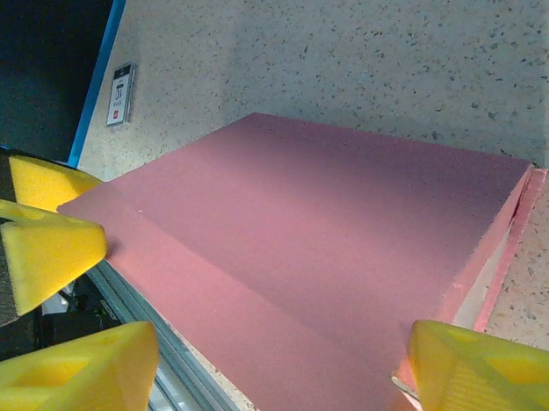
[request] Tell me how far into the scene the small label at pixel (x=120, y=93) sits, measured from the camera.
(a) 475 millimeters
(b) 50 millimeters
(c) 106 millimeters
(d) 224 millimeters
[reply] a
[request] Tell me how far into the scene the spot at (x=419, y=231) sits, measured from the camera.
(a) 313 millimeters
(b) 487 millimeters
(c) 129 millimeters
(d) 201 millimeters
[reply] c
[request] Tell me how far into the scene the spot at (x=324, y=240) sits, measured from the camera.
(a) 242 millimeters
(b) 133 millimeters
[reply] b
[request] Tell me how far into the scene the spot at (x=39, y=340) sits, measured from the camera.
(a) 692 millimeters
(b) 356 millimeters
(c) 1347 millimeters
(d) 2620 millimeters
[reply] b
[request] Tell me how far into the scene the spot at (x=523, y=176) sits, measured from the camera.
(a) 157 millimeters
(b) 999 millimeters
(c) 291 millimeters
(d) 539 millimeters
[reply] a
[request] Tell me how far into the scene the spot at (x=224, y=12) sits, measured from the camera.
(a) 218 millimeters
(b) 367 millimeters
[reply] b
